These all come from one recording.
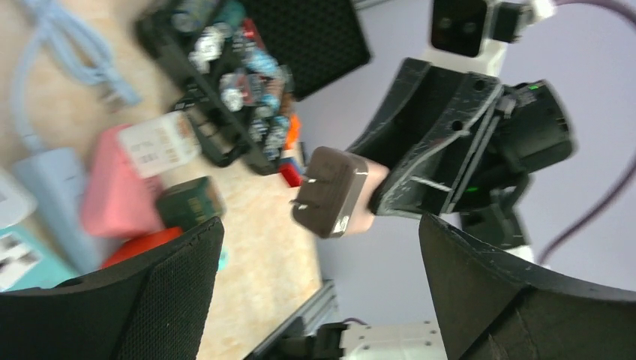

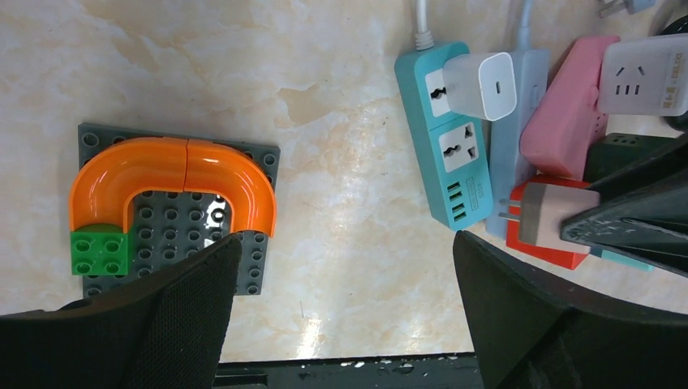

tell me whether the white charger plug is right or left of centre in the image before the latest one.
left

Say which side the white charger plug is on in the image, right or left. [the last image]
right

